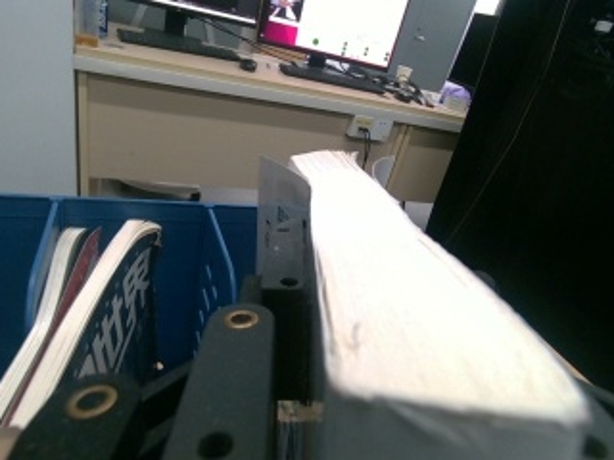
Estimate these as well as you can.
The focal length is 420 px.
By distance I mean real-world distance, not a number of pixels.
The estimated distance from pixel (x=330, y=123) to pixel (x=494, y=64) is 0.58 meters.
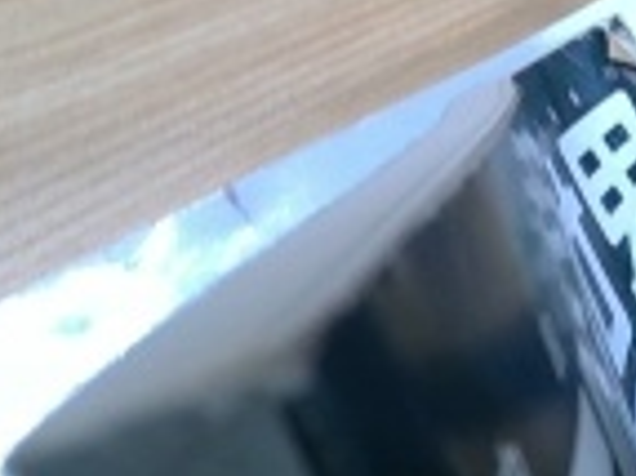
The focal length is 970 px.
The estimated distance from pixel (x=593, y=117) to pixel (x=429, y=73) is 0.04 meters.
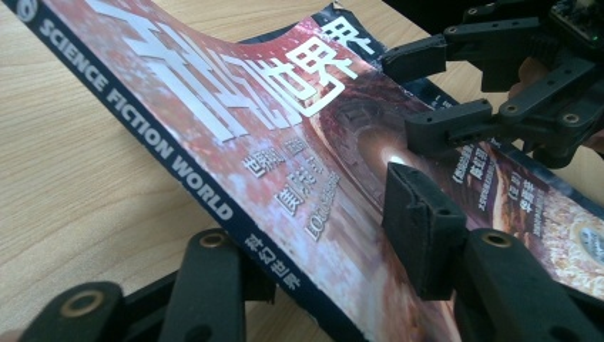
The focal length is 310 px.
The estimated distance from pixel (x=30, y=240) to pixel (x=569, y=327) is 0.16 meters.
